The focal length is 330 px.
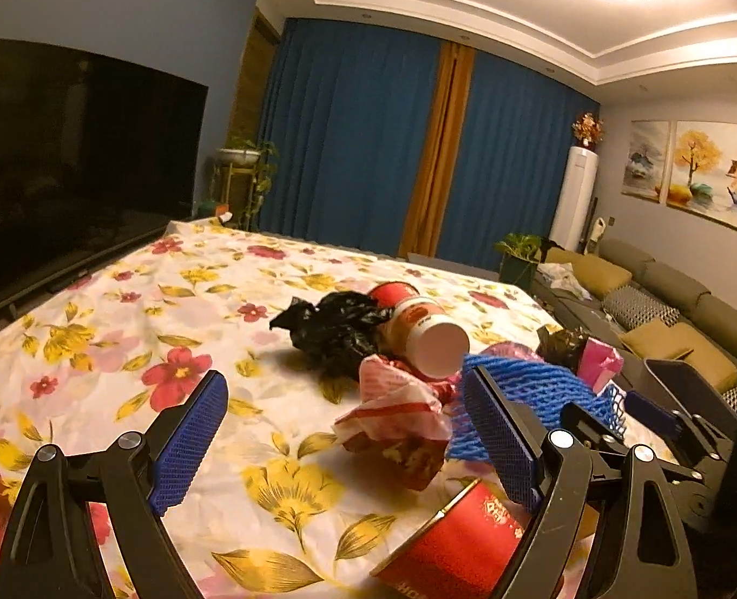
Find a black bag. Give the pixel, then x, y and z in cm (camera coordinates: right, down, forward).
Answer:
[334,326], at (-3.1, 2.4, 30.1)

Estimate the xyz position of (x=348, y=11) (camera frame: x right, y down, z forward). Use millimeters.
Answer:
(-132, -2784, 2286)

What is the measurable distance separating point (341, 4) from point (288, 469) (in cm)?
346.3

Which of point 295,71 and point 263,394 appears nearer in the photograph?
point 263,394

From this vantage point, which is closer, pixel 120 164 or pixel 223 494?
pixel 223 494

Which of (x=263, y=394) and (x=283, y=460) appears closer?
(x=283, y=460)

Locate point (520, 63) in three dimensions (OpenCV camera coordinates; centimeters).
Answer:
(169.2, -248.4, 257.1)

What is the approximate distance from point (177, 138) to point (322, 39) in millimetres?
2307

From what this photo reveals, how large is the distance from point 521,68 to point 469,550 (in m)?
3.986

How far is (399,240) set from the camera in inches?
133.88

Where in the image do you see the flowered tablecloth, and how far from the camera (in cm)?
[134, 331], 28.4 cm

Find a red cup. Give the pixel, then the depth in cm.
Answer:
(459,553), 11.6 cm

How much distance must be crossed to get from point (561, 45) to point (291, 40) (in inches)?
110.10

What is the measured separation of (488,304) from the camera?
0.588 meters

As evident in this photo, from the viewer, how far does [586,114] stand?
8.702 ft

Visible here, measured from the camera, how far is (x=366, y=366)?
0.715 feet

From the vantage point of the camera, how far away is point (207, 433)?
91mm

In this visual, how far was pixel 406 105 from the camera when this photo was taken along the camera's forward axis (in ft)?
9.510

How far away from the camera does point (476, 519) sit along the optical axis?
0.128 m

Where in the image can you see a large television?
(69, 169)

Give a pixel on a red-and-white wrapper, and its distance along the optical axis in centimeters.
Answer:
(394, 412), 19.9 centimeters

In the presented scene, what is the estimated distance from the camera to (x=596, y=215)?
294.9 cm
